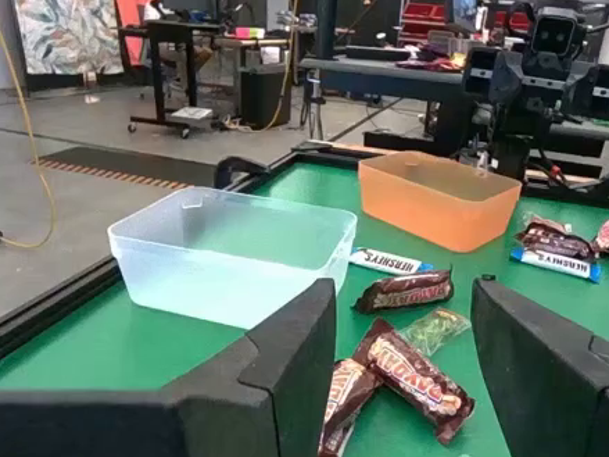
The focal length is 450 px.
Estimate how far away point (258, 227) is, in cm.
45.2
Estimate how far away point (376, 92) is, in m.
1.06
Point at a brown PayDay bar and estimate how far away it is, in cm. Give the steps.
Position in the image: (408, 372)
Opposite edges: (365, 338), (461, 424)
Size in pixels = √((461 − 365)² + (424 − 338)²) = 129 px
Physical size ≈ 8.8 cm
Distance from the camera = focal length × physical size / size in pixels = 450 × 8.8 / 129 = 30.7 cm
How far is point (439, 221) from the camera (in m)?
0.52
